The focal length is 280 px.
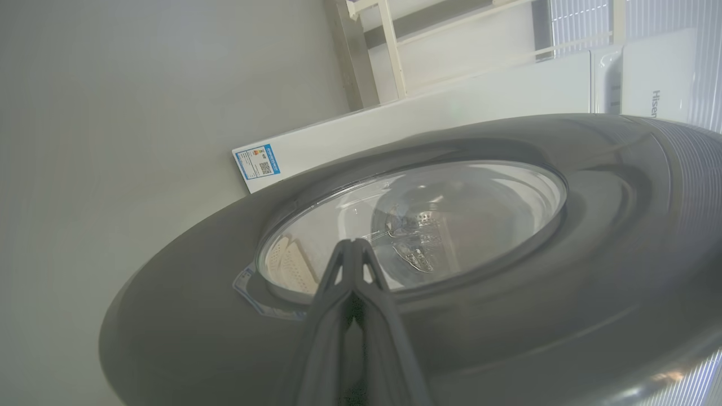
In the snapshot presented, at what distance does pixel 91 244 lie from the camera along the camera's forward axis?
1.329 ft

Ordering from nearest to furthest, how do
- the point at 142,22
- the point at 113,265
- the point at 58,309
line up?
the point at 58,309 < the point at 113,265 < the point at 142,22

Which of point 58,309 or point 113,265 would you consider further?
point 113,265

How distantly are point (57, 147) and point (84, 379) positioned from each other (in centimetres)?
33.8

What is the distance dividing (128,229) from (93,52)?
30.7 cm

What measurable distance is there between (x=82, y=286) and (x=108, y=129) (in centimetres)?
25.7

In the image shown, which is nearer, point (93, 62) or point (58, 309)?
point (58, 309)

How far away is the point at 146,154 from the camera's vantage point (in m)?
0.498

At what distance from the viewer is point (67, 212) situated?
1.259 ft

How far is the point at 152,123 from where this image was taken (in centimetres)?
51.5

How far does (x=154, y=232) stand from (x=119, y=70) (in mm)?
299

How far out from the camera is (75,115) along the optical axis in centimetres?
40.6

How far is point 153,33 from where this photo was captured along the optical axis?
534 millimetres

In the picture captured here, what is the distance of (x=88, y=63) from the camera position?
426 millimetres

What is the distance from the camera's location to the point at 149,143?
506 mm

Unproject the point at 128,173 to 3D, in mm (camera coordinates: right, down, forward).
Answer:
(-410, -78, 467)

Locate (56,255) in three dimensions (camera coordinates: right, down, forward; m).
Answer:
(-0.432, 0.052, 0.365)
